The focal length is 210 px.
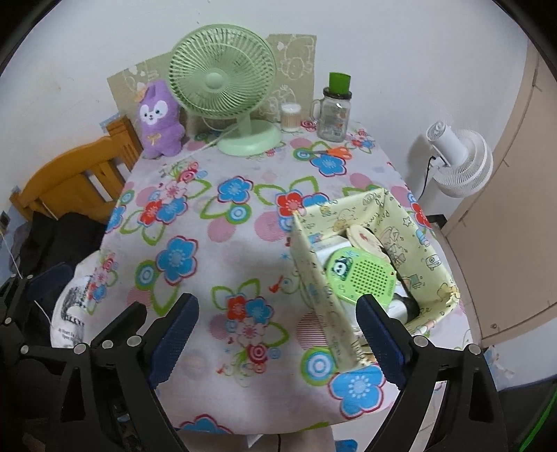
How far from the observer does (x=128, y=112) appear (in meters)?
0.460

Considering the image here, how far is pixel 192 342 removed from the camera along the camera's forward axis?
0.270 meters

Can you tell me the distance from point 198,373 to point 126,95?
2.378ft

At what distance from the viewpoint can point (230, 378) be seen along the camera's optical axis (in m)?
0.243

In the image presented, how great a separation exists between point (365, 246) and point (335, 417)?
24.7cm

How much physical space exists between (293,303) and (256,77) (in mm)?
389

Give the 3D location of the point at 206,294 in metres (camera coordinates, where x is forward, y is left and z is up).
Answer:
(0.312, 0.109, -0.088)

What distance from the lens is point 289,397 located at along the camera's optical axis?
0.744ft

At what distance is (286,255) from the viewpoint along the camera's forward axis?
1.138ft

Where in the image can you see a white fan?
(460, 163)

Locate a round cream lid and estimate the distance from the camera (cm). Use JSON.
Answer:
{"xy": [366, 238], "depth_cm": 30.3}

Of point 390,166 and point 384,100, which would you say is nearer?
point 390,166

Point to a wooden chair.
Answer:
(73,181)

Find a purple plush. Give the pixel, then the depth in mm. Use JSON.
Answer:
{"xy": [157, 122], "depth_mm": 442}

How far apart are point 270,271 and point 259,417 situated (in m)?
0.224

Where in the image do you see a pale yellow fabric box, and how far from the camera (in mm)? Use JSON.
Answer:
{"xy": [317, 278], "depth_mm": 226}

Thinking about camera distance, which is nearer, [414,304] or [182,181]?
[414,304]

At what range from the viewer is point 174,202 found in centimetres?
42.5

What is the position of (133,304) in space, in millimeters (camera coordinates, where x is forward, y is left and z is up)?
(117, 97, -45)

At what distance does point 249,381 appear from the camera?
24.1 cm

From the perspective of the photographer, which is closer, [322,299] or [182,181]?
[322,299]

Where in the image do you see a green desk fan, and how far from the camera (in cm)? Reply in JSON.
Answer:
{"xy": [223, 90], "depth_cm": 32.1}

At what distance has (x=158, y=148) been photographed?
49.6 centimetres
